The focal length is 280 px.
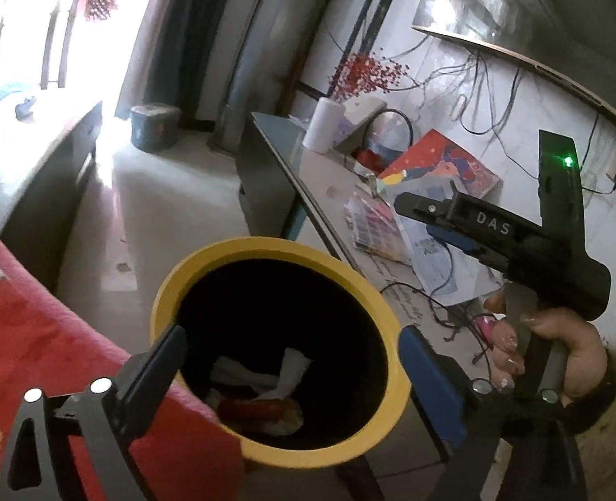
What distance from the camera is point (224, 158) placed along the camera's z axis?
1.61 meters

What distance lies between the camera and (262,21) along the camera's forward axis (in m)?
1.17

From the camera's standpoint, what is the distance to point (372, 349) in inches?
12.56

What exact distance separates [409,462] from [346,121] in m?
1.06

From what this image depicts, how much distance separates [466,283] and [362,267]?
0.26 meters

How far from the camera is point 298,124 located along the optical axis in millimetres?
1153

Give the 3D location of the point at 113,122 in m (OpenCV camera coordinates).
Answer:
(-1.328, -0.891, 1.409)

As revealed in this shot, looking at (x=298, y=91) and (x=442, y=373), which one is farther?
(x=298, y=91)

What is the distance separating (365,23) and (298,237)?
1154 millimetres

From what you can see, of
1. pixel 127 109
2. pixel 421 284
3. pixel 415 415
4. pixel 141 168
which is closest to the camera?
pixel 415 415

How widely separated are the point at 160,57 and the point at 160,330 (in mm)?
1834

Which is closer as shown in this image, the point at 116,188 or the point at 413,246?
the point at 413,246

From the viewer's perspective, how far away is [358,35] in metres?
1.05

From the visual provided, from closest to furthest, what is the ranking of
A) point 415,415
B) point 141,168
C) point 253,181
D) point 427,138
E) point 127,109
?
point 415,415, point 427,138, point 253,181, point 141,168, point 127,109

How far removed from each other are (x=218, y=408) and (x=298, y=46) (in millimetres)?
1825

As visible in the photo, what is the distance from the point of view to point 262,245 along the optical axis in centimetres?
34.0

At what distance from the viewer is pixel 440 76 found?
2.336 ft

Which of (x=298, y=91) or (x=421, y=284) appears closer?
(x=421, y=284)

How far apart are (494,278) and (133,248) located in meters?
1.12

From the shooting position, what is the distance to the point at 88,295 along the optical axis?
0.66 meters

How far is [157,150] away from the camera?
4.712 feet

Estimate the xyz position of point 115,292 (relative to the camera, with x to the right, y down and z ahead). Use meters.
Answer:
(-0.606, 0.134, 0.715)

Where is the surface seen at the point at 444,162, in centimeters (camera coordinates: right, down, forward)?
(39.7, -25.4, 70.7)
